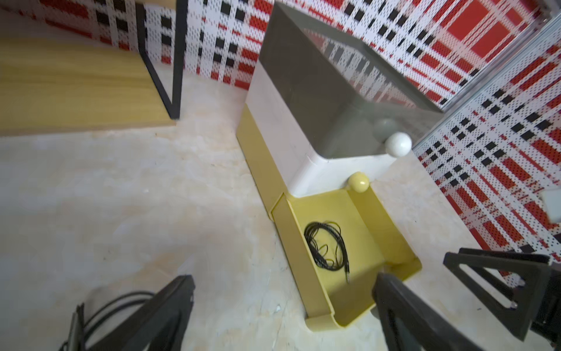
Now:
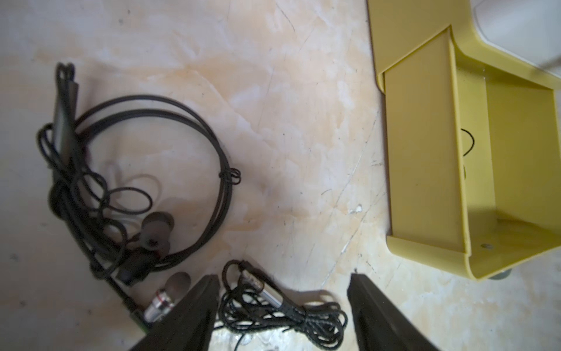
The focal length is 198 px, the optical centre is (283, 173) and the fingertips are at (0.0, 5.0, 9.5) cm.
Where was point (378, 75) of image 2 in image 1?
[269, 213]
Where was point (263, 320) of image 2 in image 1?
out of view
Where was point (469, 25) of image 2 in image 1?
[288, 192]
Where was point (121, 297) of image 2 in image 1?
out of view
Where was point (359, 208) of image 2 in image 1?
[278, 308]
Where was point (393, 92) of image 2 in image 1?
[278, 222]
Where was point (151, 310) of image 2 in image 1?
out of view
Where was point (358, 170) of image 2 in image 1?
[270, 280]
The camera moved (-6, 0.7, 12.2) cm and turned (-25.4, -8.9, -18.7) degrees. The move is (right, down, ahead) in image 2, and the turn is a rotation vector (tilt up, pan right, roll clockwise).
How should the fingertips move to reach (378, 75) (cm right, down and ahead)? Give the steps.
In image 1: (269, 213)
Lens distortion: small
With the camera's turn undone = (269, 213) rotated by (25.4, 8.9, 18.7) degrees = (302, 124)
Disparity in x = 302 − 378 = -76 px
Pixels from centre = 302 − 283 = 19 px
Depth = (focal length × move right − pixels from centre × move ahead) / disparity = (198 × (-6) − 19 × 12.2) / (-76) = (-1188 − 231.8) / (-76) = -1419.8 / (-76) = 18.7 cm
Right of the camera ≈ 9.0 cm
Down from the camera ≈ -8.7 cm
From the fingertips = (right, down, depth) − fingertips = (9.0, -8.7, 18.7) − (0.0, 5.0, 9.5) = (9.0, -13.7, 9.2) cm
Between the fingers? no
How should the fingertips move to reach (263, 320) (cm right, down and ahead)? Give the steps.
In image 1: out of view, so can't triangulate
Depth ≈ 11.3 cm
Right of the camera ≈ -1.2 cm
Down from the camera ≈ 7.9 cm
From the fingertips = (right, down, depth) − fingertips = (-1.2, 7.9, 11.3) − (0.0, 5.0, 9.5) = (-1.2, 2.9, 1.8) cm
Between the fingers? no
